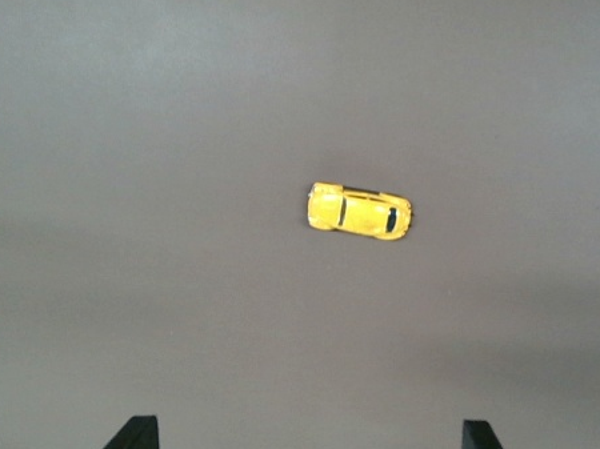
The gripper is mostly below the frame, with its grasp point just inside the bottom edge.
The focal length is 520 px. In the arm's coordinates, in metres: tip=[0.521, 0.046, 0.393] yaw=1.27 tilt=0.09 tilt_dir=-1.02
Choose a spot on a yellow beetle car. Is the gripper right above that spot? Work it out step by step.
Yellow beetle car: at (367, 213)
Spot straight below the gripper: (355, 236)
Offset right in the image ≈ 0.013 m
Offset up in the image ≈ 0.024 m
Image right, in the arm's axes = (cos(yaw), sin(yaw)) = (cos(1.27), sin(1.27)) = (0.296, 0.955)
Image up, in the arm's axes = (-sin(yaw), cos(yaw)) = (-0.955, 0.296)
Move = offset right × image right + offset up × image up = 0.013 × (0.296, 0.955) + 0.024 × (-0.955, 0.296) = (-0.019, 0.020) m
Target = tip + move = (0.521, 0.046) + (-0.019, 0.020) = (0.502, 0.066) m
Distance to move = √((-0.019)² + 0.020²) = 0.028 m
Lined up (within 0.02 m)? 0.028 ≥ 0.02, so no
